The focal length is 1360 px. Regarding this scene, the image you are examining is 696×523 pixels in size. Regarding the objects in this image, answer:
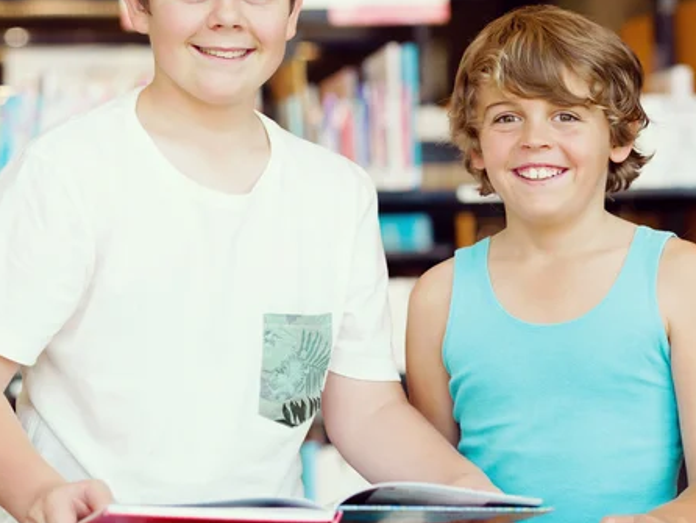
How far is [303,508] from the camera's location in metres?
1.04

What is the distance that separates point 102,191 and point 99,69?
2770 mm

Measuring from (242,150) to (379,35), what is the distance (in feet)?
10.4

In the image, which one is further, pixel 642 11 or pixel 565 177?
pixel 642 11

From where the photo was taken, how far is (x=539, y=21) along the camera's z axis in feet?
5.35

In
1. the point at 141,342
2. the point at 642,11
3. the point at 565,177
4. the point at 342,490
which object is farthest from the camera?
the point at 642,11

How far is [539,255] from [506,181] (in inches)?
4.5

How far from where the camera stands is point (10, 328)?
4.26 ft

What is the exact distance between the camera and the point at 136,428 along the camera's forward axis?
1.34m

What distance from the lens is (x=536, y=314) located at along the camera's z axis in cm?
161

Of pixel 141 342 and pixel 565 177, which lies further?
pixel 565 177

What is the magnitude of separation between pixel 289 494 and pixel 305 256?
25 cm

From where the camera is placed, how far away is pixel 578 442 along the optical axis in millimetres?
1536

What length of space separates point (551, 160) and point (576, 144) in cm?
4

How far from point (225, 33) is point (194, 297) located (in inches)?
10.8

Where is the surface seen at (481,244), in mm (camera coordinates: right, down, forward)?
(168, -22, 1708)

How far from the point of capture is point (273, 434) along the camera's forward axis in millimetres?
1387

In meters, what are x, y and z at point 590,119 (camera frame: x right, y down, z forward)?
(0.29, -0.17, 1.60)

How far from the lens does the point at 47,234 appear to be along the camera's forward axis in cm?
132

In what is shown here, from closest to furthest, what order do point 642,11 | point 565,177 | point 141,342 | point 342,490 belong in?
point 141,342 < point 565,177 < point 342,490 < point 642,11

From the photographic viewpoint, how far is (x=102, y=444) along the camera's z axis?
1.34 meters

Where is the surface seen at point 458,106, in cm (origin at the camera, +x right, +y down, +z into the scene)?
(14, -20, 171)

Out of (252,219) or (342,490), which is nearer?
(252,219)
